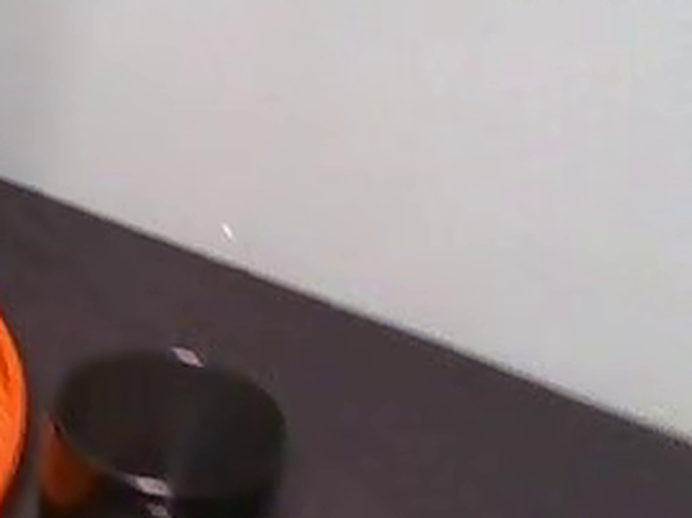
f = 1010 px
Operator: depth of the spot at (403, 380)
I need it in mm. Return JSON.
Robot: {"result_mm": 435}
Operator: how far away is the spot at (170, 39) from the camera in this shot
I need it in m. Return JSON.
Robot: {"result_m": 0.487}
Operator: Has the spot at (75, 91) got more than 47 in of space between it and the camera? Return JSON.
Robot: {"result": false}
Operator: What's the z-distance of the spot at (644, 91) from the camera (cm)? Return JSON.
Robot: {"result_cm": 41.9}
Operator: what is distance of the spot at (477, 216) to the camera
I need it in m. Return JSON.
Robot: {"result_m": 0.457}
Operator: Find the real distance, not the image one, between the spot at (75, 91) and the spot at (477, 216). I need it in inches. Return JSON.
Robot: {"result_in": 8.4}
